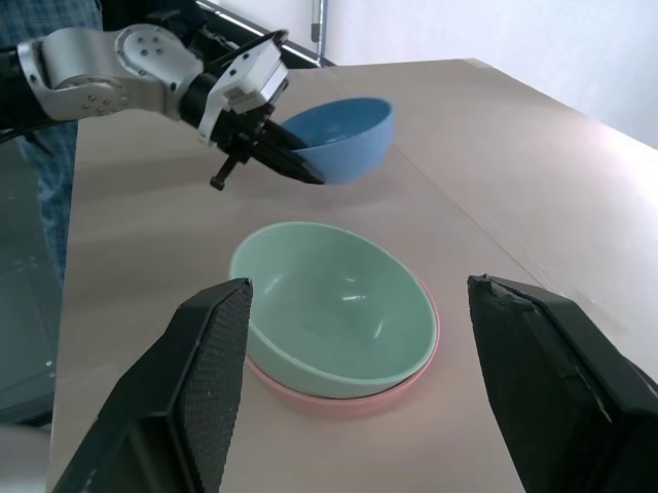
the pink bowl at (x=346, y=404)–the spot at (x=199, y=95) distance - 26.4 cm.
the spot at (x=629, y=251)–the spot at (x=543, y=253) distance - 9.6 cm.
the spot at (x=578, y=174)–the spot at (x=500, y=185) distance - 12.6 cm.
the spot at (x=567, y=261)–the spot at (x=211, y=293) distance - 40.0 cm.
farther target (the spot at (x=211, y=293), the pink bowl at (x=346, y=404)) - The pink bowl at (x=346, y=404).
camera depth of the spot at (x=567, y=261) - 39.1 cm.
